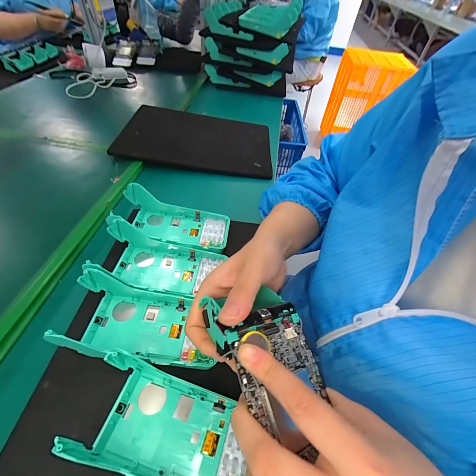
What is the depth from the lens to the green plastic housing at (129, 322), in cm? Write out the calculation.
Edge pixels: (43, 336), (214, 363)
True size across the view ≈ 19.5 cm
Apparent size = √((214 − 43)² + (363 − 336)²) = 173 px
Focal length ≈ 240 px
Distance from the camera = focal length × true size / apparent size = 240 × 19.5 / 173 = 27.1 cm
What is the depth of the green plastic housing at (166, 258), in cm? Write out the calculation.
Edge pixels: (105, 218), (221, 263)
True size across the view ≈ 16.5 cm
Apparent size = √((221 − 105)² + (263 − 218)²) = 124 px
Distance from the camera = focal length × true size / apparent size = 240 × 16.5 / 124 = 31.9 cm
